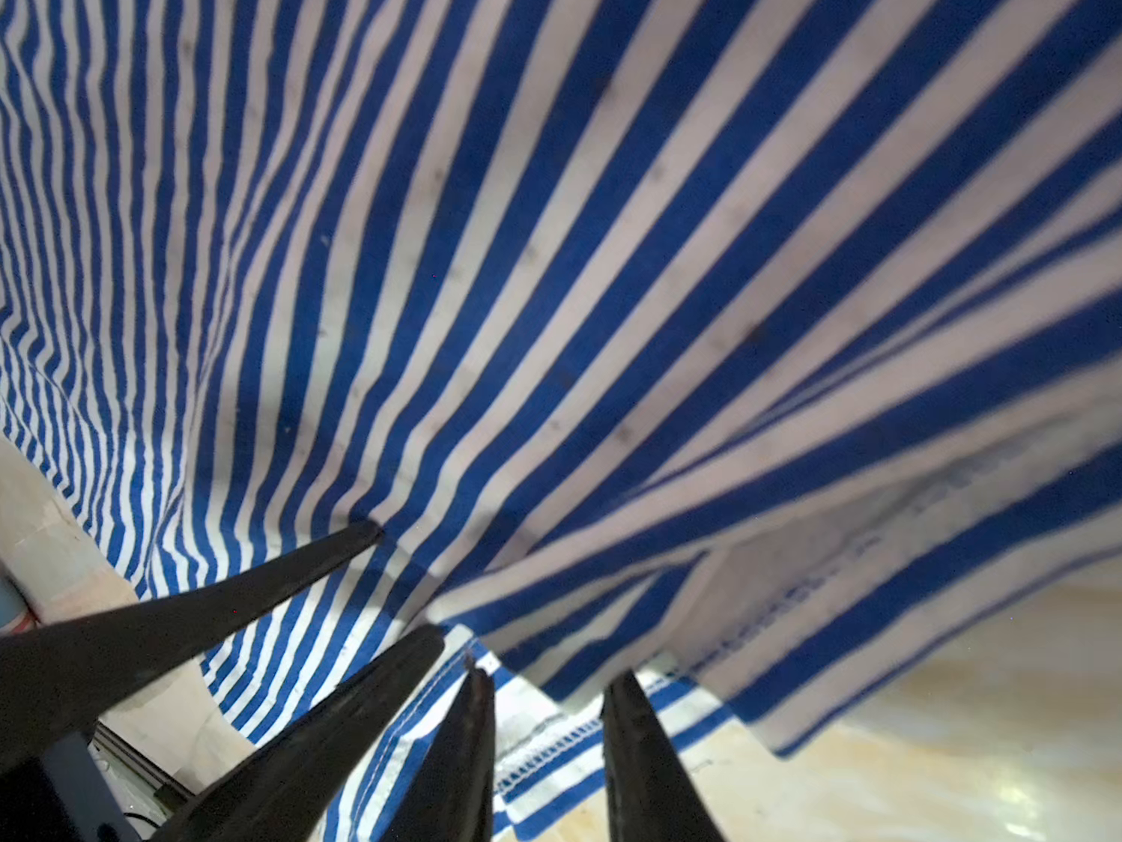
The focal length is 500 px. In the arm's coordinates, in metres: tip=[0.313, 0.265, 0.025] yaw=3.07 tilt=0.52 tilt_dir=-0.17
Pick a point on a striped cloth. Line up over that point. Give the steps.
Striped cloth: at (758, 308)
Where the gripper would land: (580, 654)
Error right in the picture: about 0.023 m
Error up in the picture: about 0.069 m
Picture right, in the arm's axes = (cos(yaw), sin(yaw)) = (cos(3.07), sin(3.07)) = (-0.997, 0.072)
Picture up, in the arm's axes = (-sin(yaw), cos(yaw)) = (-0.072, -0.997)
Move = error right * picture right + error up * picture up = 0.023 * (-0.997, 0.072) + 0.069 * (-0.072, -0.997) = (-0.028, -0.067) m
Goal = tip + move = (0.313, 0.265) + (-0.028, -0.067) = (0.285, 0.198) m
Length of the move = sqrt((-0.028)^2 + (-0.067)^2) = 0.073 m
Lined up to begin with (within 0.02 m)? 0.073 >= 0.02, so no
